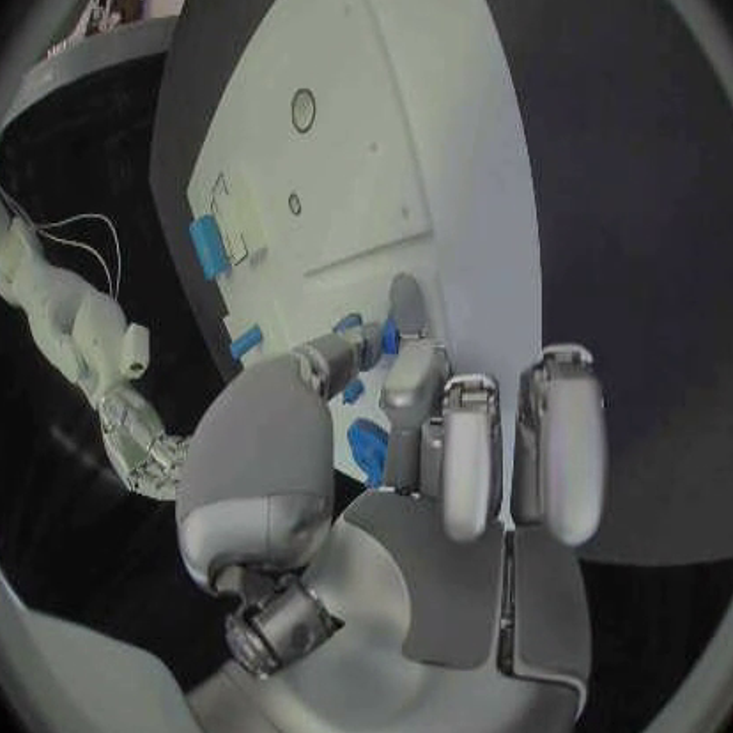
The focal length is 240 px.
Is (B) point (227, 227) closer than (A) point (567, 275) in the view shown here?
No

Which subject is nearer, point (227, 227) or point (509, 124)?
point (509, 124)

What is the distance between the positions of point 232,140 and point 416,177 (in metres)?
0.175

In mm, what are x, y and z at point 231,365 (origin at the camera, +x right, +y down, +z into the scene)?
(-248, 0, 403)

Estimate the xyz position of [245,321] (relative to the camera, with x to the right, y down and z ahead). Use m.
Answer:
(-0.149, -0.043, 0.274)

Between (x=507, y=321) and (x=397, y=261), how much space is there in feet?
0.220

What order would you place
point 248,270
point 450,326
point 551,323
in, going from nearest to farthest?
point 551,323, point 450,326, point 248,270

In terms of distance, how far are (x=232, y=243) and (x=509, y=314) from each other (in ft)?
0.754

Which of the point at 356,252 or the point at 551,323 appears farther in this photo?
the point at 356,252

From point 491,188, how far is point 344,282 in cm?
10.3

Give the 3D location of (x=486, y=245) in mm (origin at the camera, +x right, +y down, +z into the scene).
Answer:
(58, -47, 103)

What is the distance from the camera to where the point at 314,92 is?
0.336 feet

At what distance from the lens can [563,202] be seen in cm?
7.4

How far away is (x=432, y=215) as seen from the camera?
110 mm

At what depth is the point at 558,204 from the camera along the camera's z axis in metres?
0.076

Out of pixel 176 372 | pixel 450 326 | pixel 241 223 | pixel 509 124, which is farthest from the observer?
pixel 176 372

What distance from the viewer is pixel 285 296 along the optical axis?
0.203 meters

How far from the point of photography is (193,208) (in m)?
0.253

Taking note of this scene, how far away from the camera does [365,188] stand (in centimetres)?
11.6

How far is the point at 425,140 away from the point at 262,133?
0.123 meters

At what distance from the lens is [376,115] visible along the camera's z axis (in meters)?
0.095

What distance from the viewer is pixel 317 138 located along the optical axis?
0.380ft

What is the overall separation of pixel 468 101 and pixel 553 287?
8.1 centimetres
